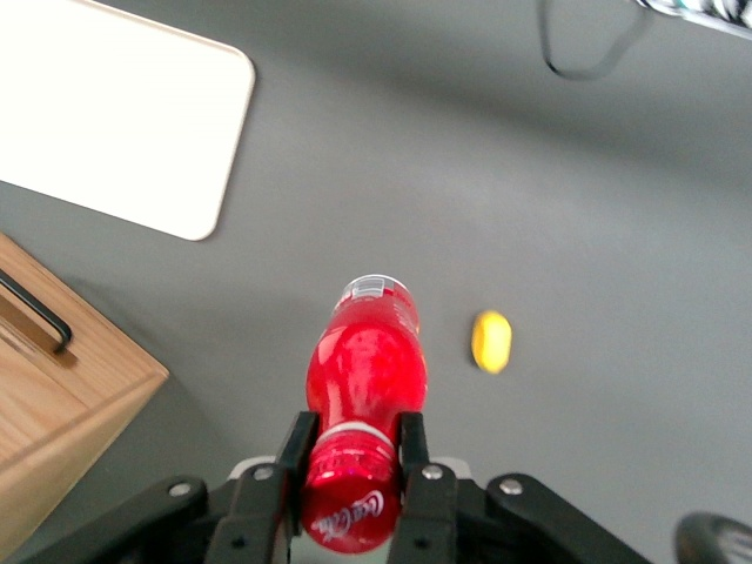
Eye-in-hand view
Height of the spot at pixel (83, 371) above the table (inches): 5
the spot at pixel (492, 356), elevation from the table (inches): 2
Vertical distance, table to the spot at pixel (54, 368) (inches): 6
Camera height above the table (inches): 26
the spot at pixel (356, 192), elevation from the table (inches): 0
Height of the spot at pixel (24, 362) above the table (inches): 7
